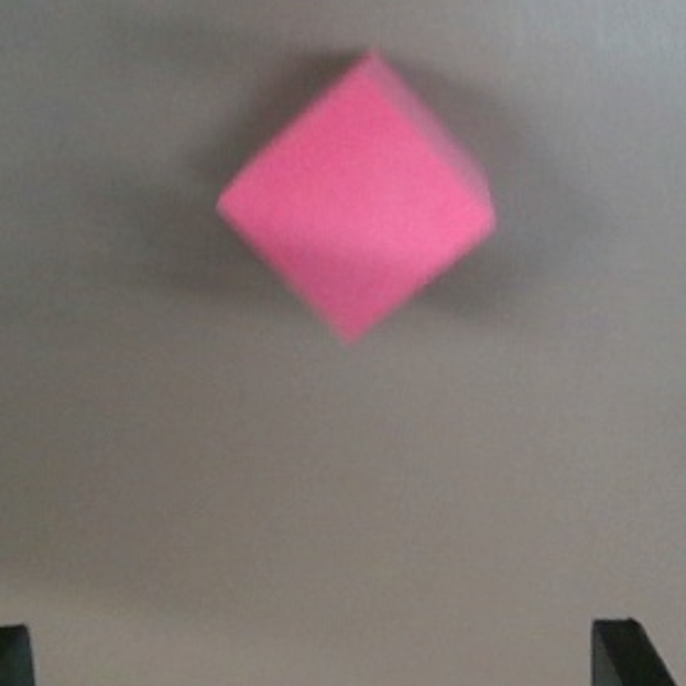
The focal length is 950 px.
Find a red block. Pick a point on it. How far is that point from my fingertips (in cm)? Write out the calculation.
Where the fingertips would meet: pixel (316, 633), depth: about 16.4 cm
Red block: pixel (358, 194), depth: about 26.7 cm
Ahead = object depth - fingertip depth = 26.7 - 16.4 = 10.3 cm
Right of the fingertips: about 0.5 cm
Down from the fingertips: about -8.6 cm
Total distance = sqrt(ahead^2 + right^2 + down^2) = sqrt(10.3^2 + 0.5^2 + (-8.6)^2) = 13.4 cm
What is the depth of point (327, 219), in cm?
27.0
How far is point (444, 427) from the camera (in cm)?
35.9
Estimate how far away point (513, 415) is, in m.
0.355
